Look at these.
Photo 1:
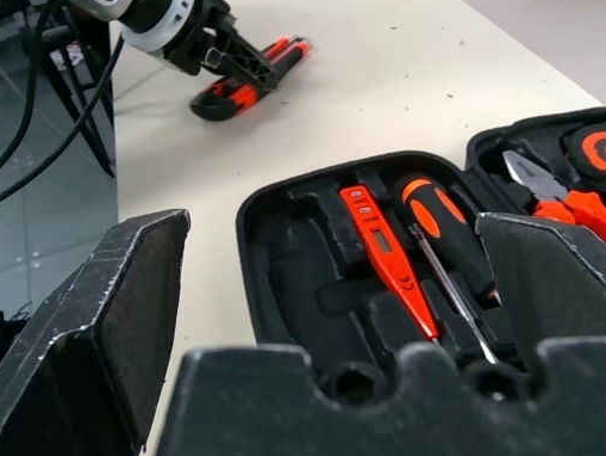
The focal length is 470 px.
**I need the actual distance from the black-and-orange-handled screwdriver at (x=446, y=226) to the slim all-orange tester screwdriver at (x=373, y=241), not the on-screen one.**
4.1 cm.

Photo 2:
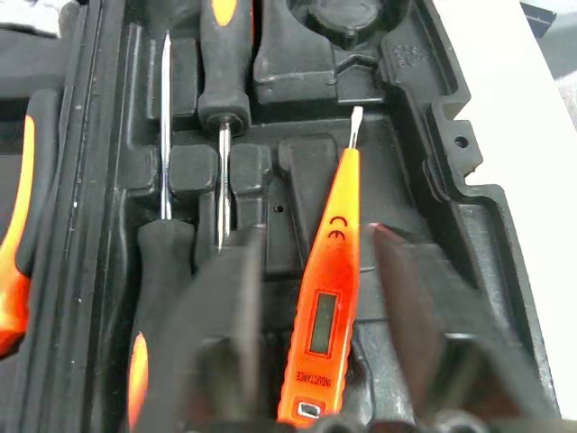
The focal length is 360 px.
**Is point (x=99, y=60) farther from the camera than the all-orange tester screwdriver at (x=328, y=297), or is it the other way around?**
Point (x=99, y=60).

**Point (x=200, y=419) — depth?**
6.4 cm.

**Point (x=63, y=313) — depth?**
10.9 cm.

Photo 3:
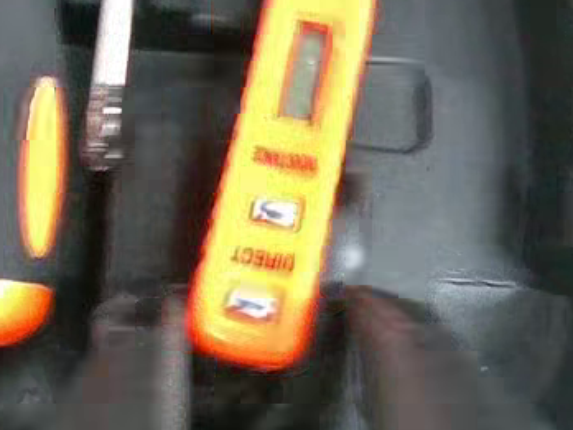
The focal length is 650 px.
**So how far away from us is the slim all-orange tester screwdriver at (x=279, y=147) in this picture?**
9.0 cm.

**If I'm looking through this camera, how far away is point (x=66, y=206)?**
10.8 cm.

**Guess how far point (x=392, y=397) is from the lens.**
7.1 cm.

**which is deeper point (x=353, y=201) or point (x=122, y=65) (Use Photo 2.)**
Point (x=122, y=65).

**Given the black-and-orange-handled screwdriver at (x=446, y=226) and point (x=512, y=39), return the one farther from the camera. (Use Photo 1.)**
Point (x=512, y=39).

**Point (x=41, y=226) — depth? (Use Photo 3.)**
10.1 cm.

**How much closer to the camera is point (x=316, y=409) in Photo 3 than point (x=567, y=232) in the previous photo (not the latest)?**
5.2 cm.

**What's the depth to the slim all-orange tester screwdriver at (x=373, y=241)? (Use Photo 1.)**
25.8 cm.

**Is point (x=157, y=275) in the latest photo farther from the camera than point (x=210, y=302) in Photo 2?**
Yep.

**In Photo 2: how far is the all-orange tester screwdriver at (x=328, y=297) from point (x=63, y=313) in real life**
8.1 cm.

